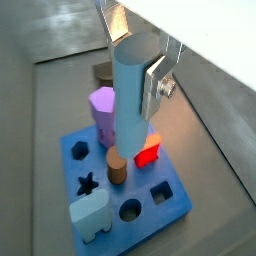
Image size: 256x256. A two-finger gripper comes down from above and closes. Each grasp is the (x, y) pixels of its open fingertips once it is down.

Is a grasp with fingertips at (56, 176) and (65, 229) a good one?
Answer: No

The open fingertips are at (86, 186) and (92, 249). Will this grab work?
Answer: Yes

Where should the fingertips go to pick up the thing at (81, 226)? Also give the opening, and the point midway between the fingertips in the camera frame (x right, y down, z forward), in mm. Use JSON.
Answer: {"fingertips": [[80, 251], [102, 183]], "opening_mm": 77, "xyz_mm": [-49, 96, 233]}

